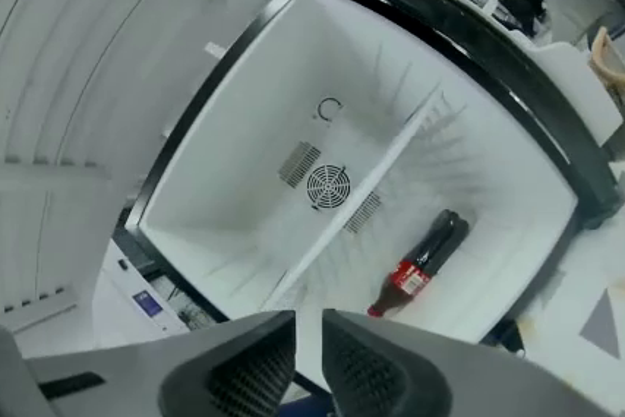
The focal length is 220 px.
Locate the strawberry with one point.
I don't see the strawberry anywhere in the frame.
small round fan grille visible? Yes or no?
yes
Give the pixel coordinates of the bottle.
(420,259)
